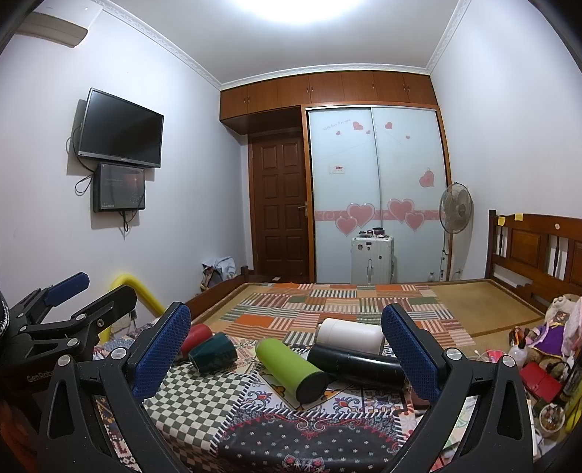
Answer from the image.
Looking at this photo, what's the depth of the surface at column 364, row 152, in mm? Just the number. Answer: 2161
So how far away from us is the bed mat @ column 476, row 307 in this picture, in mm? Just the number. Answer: 879
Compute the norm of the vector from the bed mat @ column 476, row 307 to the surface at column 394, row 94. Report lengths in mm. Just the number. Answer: 2221
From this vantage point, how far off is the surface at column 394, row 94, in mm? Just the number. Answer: 1963
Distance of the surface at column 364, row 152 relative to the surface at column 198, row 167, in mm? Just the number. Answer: 1695
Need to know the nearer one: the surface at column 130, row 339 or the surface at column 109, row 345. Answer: surface at column 109, row 345
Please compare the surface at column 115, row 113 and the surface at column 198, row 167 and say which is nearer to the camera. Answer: surface at column 115, row 113
